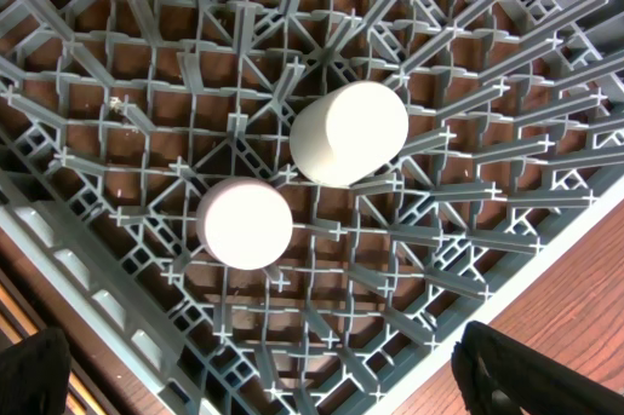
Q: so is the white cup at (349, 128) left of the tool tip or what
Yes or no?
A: No.
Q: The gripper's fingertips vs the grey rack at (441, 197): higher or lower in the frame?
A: Lower.
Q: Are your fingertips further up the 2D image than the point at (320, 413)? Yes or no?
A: Yes.
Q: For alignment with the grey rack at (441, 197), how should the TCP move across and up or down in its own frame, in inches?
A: 6.4 inches right; 2.3 inches down.
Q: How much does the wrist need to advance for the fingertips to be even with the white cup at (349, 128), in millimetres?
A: ~187 millimetres.
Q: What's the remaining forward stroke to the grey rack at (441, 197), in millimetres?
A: ~250 millimetres.
